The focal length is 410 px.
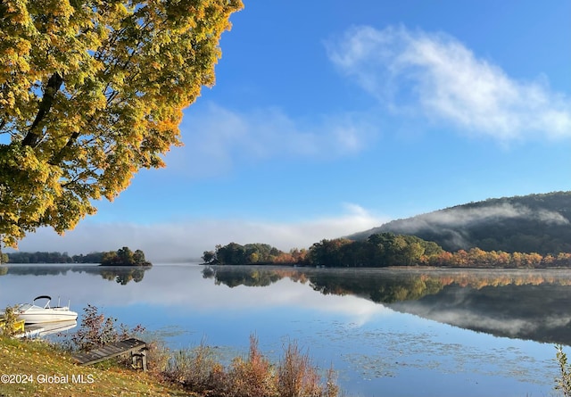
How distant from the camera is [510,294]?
45.8m

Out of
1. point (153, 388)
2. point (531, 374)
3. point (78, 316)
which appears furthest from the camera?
point (78, 316)

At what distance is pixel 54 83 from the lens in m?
9.27

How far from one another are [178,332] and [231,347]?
5361mm

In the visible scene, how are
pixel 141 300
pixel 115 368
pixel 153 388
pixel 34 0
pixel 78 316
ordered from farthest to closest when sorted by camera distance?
pixel 141 300
pixel 78 316
pixel 115 368
pixel 153 388
pixel 34 0

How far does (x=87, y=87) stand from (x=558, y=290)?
5723 cm

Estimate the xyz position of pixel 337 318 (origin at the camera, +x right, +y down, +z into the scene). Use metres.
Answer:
(3.79, 8.68, 30.12)

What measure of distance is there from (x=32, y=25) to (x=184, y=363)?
442 inches

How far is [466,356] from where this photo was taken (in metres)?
18.7

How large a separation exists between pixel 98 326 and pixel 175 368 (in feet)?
14.4

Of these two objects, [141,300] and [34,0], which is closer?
[34,0]

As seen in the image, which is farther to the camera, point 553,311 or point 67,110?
point 553,311

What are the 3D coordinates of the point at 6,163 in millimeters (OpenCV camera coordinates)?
(-5447, -680, 8102)

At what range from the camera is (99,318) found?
16953 millimetres

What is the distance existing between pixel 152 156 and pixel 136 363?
736cm

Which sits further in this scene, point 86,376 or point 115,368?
point 115,368

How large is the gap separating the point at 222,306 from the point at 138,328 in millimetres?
19988

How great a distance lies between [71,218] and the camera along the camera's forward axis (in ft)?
33.3

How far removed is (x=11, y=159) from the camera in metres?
7.87

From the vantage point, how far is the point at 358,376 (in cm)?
1515

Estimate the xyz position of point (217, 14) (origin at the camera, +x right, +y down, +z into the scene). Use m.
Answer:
(-1.71, -4.61, 10.40)

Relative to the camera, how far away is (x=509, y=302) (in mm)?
38250

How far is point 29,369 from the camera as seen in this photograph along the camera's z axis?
953 cm
